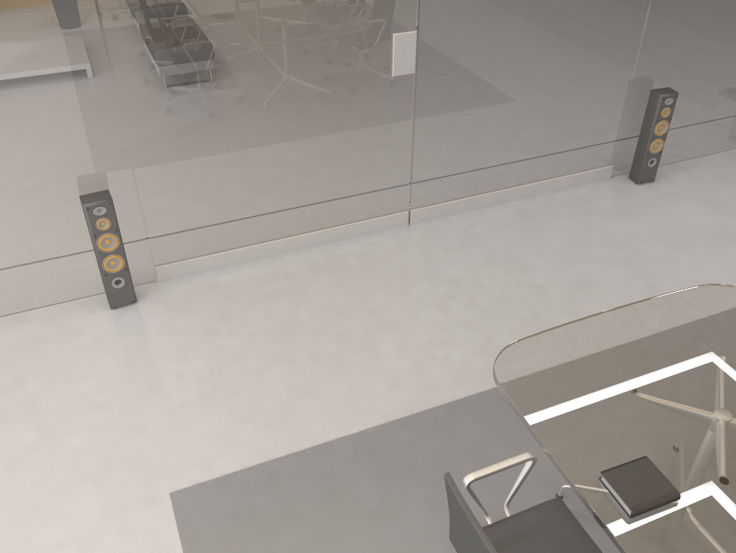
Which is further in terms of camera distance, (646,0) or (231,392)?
(646,0)

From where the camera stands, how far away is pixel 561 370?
8.62 ft

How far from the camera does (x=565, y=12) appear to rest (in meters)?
4.36

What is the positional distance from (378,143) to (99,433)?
7.61ft

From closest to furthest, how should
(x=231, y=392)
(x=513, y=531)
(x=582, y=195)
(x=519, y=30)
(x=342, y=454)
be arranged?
1. (x=513, y=531)
2. (x=342, y=454)
3. (x=231, y=392)
4. (x=519, y=30)
5. (x=582, y=195)

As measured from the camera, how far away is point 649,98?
4.98m

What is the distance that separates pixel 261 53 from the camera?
373 cm

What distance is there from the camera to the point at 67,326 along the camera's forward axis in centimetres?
392

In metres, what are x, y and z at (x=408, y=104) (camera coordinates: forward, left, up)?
(4.27, -0.25, 1.06)

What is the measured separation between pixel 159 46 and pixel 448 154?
1972mm

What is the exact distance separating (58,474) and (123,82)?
1925mm

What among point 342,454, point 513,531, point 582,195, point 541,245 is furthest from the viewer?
point 582,195

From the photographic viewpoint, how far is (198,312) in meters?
4.03

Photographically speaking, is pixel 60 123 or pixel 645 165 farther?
pixel 645 165

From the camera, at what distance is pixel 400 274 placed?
4339 millimetres

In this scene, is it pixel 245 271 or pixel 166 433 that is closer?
pixel 166 433

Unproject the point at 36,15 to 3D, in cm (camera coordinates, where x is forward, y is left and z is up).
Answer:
(322, 154, 121)

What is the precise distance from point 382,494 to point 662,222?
2994 millimetres

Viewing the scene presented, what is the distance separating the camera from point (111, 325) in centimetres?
393

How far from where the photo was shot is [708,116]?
17.8ft

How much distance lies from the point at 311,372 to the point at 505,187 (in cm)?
217

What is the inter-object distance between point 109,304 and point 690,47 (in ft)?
14.1

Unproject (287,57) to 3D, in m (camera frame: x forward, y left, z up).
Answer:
(3.80, 0.44, 1.19)
